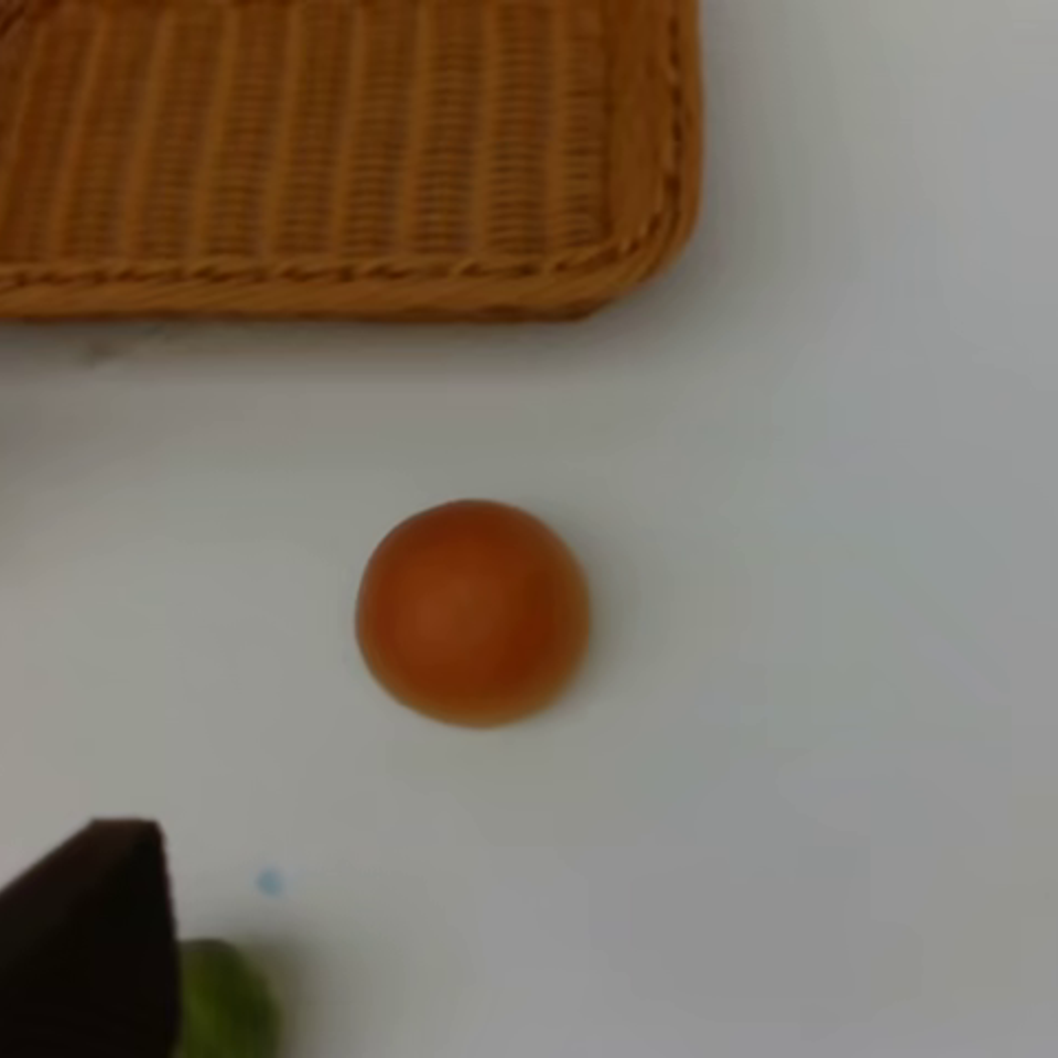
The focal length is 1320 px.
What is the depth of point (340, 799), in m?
0.39
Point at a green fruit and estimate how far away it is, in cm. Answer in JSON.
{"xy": [225, 1001], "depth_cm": 34.4}
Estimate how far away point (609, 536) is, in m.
0.41
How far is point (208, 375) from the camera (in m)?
0.45
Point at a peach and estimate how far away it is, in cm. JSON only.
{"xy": [472, 613], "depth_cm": 35.7}
